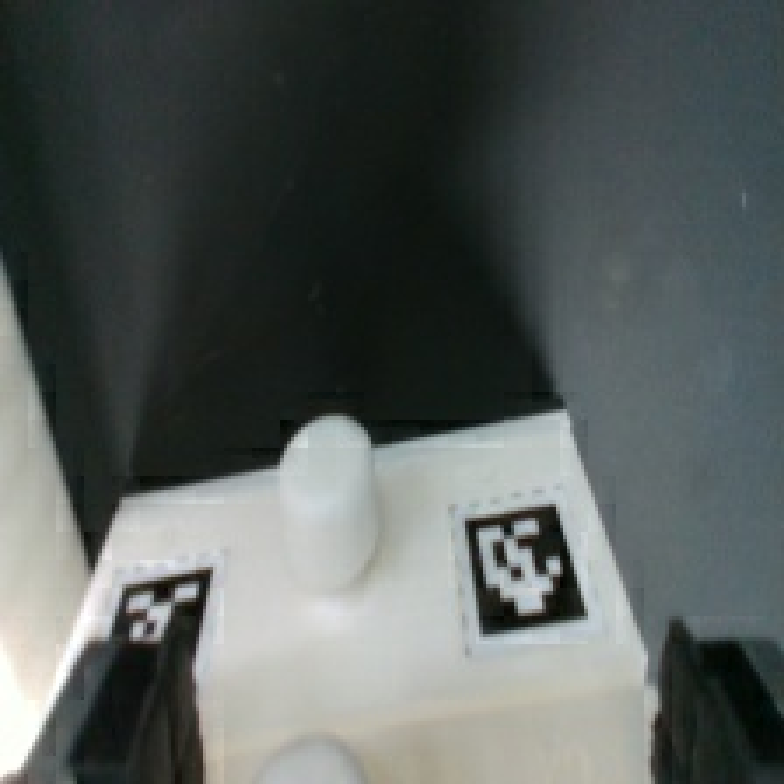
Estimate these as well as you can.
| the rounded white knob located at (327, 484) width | 1.7 cm |
